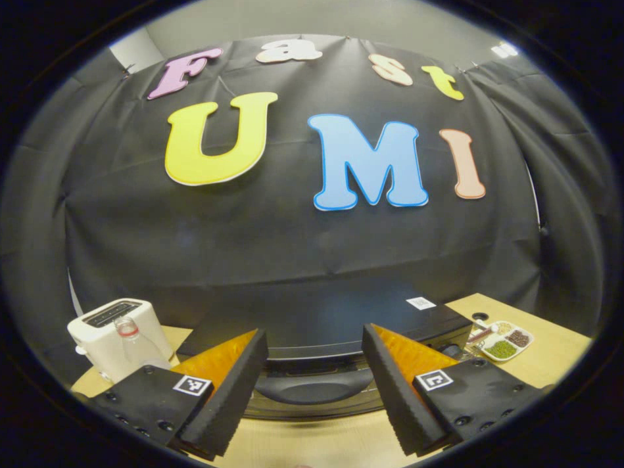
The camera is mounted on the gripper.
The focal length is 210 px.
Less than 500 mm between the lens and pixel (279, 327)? yes
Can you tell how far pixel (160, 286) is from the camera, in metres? roughly 0.465 m
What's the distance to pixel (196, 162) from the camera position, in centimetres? roughly 46.8 cm
